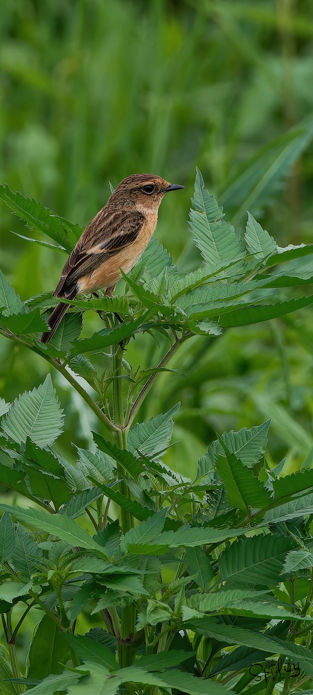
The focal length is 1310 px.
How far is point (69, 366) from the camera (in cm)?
75.3
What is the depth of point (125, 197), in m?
1.102
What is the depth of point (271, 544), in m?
0.731
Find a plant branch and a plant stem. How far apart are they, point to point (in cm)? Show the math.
Plant branch: at (153, 378), depth ≈ 76.2 cm
Plant stem: at (125, 514), depth ≈ 76.1 cm
Difference across the image ≈ 8.1 cm
Depth difference = 76.2 − 76.1 = 0.1 cm
Straight-line distance = √(difference across the image² + depth difference²) = √(8.1² + 0.1²) = 8.1 cm
